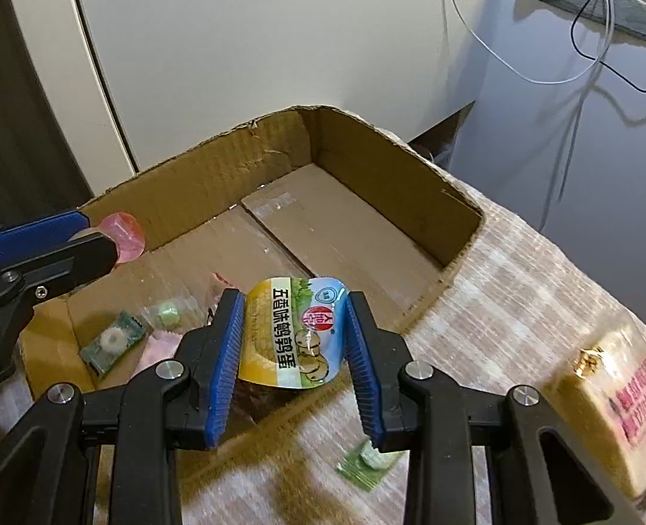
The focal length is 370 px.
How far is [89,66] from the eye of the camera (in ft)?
0.558

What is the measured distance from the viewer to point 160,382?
0.073m

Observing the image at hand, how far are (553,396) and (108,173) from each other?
1.073 feet

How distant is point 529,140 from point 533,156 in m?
0.031

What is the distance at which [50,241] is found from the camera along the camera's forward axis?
13.0 cm

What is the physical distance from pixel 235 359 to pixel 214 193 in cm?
18.4

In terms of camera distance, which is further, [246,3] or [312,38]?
[312,38]

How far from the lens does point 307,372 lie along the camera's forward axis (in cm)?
10.4

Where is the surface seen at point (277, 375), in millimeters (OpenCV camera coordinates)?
(-13, 33, 103)

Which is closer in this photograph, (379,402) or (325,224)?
(379,402)

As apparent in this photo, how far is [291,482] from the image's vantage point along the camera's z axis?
0.169 m

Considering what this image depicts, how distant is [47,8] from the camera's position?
0.124m

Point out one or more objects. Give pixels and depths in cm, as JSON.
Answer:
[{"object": "open brown cardboard box", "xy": [198, 172], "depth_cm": 24.0}, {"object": "beige checked cloth", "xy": [524, 285], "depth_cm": 24.1}]

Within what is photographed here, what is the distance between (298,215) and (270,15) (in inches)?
6.50

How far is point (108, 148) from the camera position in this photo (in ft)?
0.716

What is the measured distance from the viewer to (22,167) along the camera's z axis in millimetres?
272

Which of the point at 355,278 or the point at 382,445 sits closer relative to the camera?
the point at 382,445

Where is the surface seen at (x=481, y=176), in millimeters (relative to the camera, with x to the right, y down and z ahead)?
(347, -174, 728)
